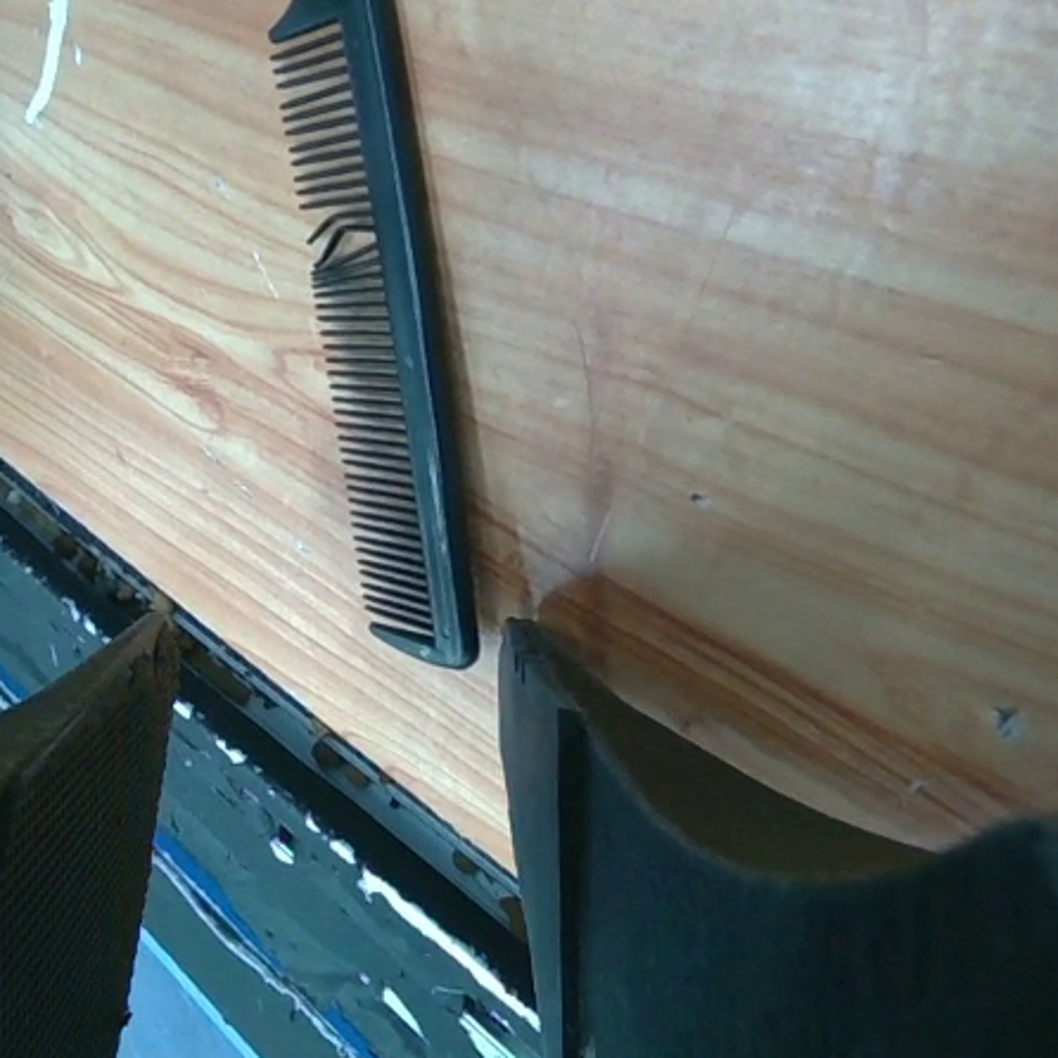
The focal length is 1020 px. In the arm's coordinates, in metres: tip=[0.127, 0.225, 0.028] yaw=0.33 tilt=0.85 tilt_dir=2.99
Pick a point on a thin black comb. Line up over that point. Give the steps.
Thin black comb: at (338, 62)
Spot straight below the gripper: (421, 598)
Error right in the image ≈ -0.018 m
Error up in the image ≈ 0.076 m
Image right, in the arm's axes = (cos(yaw), sin(yaw)) = (cos(0.33), sin(0.33)) = (0.946, 0.324)
Image up, in the arm's axes = (-sin(yaw), cos(yaw)) = (-0.324, 0.946)
Move = error right × image right + error up × image up = -0.018 × (0.946, 0.324) + 0.076 × (-0.324, 0.946) = (-0.042, 0.066) m
Target = tip + move = (0.127, 0.225) + (-0.042, 0.066) = (0.085, 0.291) m
Distance to move = √((-0.042)² + 0.066²) = 0.078 m
Already lined up (within 0.02 m)? 0.078 ≥ 0.02, so no
